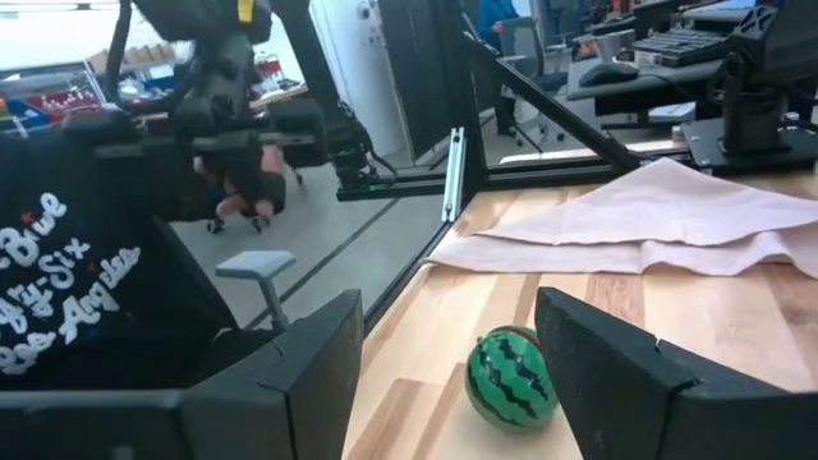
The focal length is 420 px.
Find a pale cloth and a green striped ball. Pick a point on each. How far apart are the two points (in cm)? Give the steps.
Pale cloth: pixel (671, 216), depth: about 44.2 cm
Green striped ball: pixel (509, 389), depth: about 23.9 cm
Gap in the image plane: about 24.8 cm
Depth gap = 44.2 - 23.9 = 20.3 cm
Straight-line distance = sqrt(gap in the image plane^2 + depth gap^2) = sqrt(24.8^2 + 20.3^2) = 32.0 cm
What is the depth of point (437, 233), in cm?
56.7
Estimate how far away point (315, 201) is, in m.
3.870
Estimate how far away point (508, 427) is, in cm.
24.5
